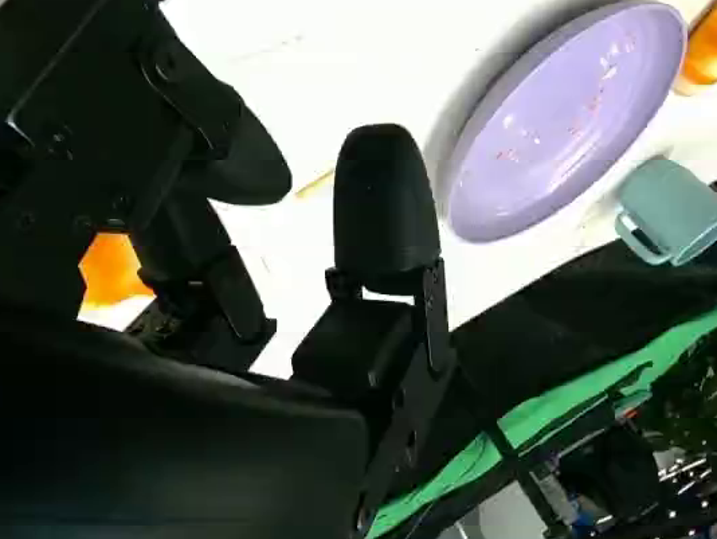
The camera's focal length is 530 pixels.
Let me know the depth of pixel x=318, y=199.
12.3 in
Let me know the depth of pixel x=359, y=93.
10.6 in
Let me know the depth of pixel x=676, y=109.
18.4 in
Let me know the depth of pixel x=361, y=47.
9.8 in
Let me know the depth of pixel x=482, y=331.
35.3 in
